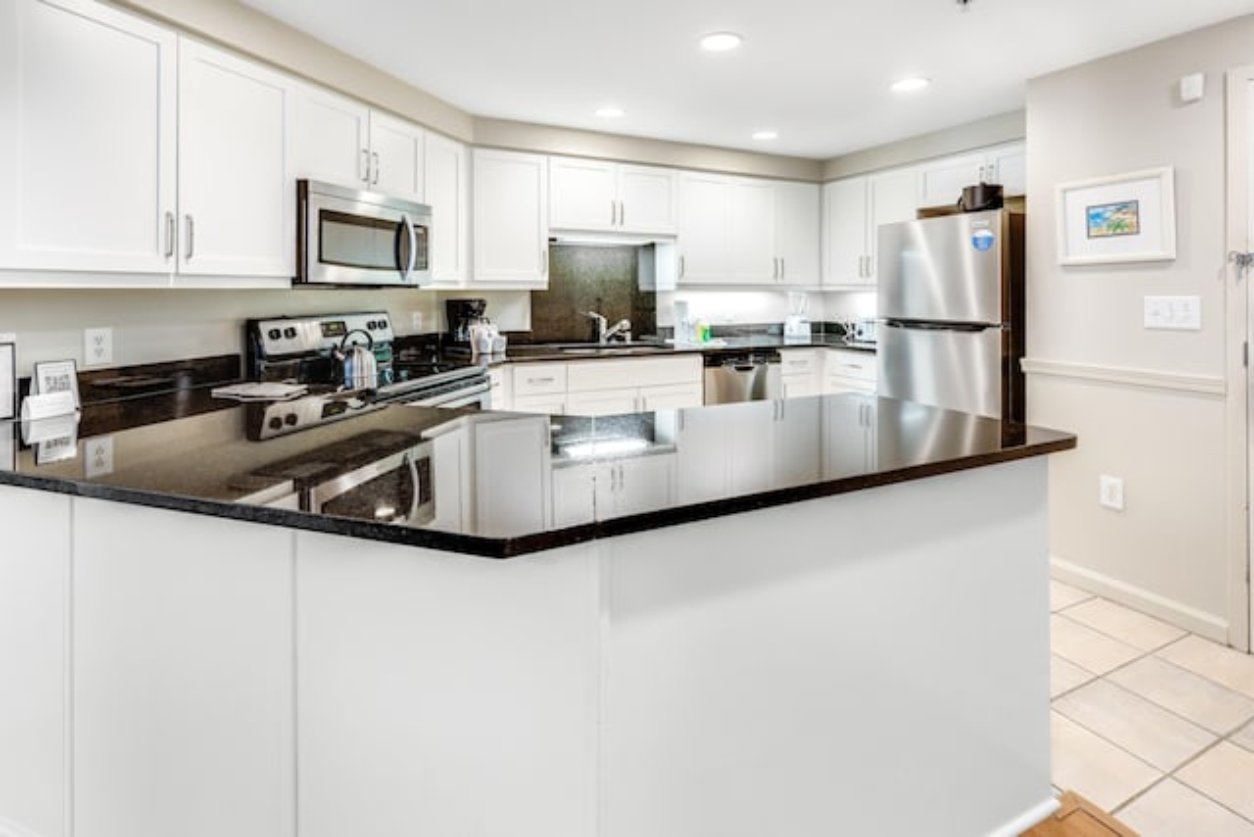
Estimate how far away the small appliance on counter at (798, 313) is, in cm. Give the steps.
Endpoints: (797, 290), (797, 341)
Real size ≈ 37.1 cm
Apparent size = 341 - 290 = 51 px
Focal length ≈ 780 px
Distance from the camera = focal length * real size / apparent size = 780 * 37.1 / 51 = 567.4 cm
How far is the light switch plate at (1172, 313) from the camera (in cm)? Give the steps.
Endpoints: (1143, 313), (1201, 313)
Real size ≈ 22.3 cm
Apparent size = 1201 - 1143 = 58 px
Distance from the camera = focal length * real size / apparent size = 780 * 22.3 / 58 = 299.9 cm
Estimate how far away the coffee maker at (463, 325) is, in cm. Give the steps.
Endpoints: (466, 298), (466, 346)
Real size ≈ 28.2 cm
Apparent size = 346 - 298 = 48 px
Distance from the camera = focal length * real size / apparent size = 780 * 28.2 / 48 = 458.2 cm
